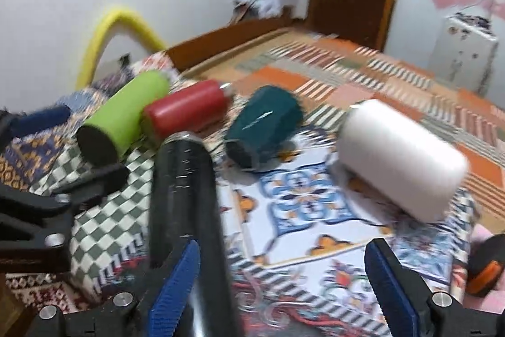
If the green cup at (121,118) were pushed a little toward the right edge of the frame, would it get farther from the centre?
no
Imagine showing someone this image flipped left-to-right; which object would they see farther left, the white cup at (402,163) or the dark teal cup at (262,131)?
the white cup
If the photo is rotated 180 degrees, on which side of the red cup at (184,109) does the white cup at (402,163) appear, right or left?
left
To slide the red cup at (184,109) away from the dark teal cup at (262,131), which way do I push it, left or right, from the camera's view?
left
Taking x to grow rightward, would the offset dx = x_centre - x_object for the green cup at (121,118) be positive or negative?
positive
